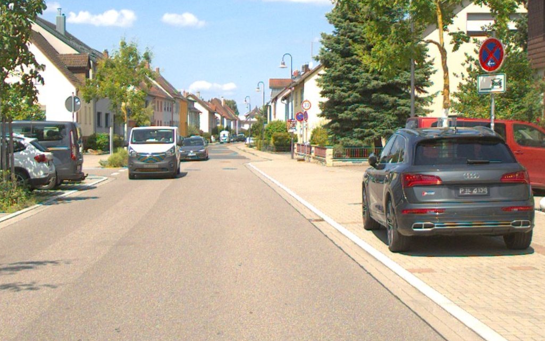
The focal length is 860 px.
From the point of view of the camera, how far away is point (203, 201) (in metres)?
20.7

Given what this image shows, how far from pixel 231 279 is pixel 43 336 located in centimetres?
316

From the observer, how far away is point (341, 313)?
7592mm

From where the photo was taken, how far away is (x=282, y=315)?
7529 mm

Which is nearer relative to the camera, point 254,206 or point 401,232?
point 401,232

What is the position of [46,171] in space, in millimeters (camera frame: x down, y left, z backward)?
(19, 6030, -22754)

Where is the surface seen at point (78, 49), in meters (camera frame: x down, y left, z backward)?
(-10.25, 17.27, -75.68)

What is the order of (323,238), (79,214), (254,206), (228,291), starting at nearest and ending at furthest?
(228,291) → (323,238) → (79,214) → (254,206)

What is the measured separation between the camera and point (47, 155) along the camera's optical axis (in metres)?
22.8

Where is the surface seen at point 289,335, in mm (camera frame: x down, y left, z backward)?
(1237, -130, -6800)

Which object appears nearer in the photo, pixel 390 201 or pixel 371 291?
pixel 371 291

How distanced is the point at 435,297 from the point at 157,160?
81.5 feet

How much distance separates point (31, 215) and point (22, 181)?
515 cm

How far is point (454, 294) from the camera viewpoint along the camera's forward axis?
8543 mm

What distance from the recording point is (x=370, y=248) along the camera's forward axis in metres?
12.1

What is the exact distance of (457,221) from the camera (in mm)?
11026

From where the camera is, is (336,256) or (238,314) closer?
(238,314)

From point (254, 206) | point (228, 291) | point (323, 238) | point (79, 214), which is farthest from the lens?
point (254, 206)

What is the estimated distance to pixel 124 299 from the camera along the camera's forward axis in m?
8.12

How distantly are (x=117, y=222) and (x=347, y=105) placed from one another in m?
31.0

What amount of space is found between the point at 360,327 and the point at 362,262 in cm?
377

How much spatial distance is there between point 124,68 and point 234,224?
33982mm

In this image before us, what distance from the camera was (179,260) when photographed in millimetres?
10786
